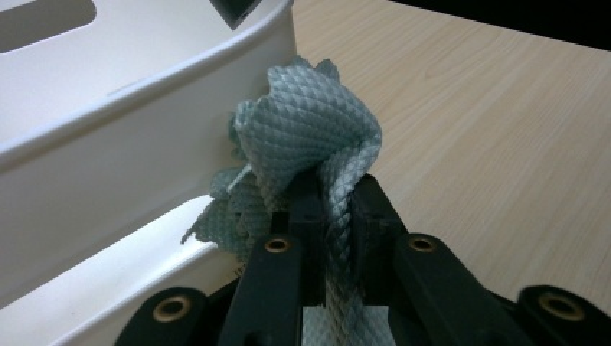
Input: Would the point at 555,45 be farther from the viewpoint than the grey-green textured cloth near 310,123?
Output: Yes
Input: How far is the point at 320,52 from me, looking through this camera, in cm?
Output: 35.5 cm
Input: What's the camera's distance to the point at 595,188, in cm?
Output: 19.9 cm
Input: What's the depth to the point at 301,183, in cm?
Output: 9.5 cm
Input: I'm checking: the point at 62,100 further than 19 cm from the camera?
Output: Yes
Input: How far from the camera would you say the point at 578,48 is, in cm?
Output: 29.7 cm
